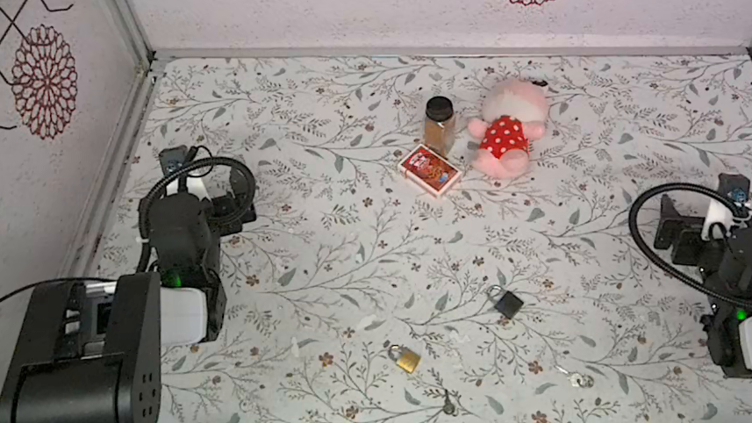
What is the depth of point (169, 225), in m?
0.712
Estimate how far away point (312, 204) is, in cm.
102.8
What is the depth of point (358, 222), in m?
1.006
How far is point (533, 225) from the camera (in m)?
1.006
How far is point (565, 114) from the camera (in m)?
1.147
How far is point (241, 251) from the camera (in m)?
0.977
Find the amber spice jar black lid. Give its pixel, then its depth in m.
(439, 122), 1.022 m
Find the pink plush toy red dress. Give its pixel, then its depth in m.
(516, 114), 1.063 m
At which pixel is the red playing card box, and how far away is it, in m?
(426, 165), 1.051 m
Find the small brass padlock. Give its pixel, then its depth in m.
(407, 359), 0.862 m
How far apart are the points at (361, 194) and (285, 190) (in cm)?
12.3
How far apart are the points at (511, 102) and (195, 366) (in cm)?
60.4
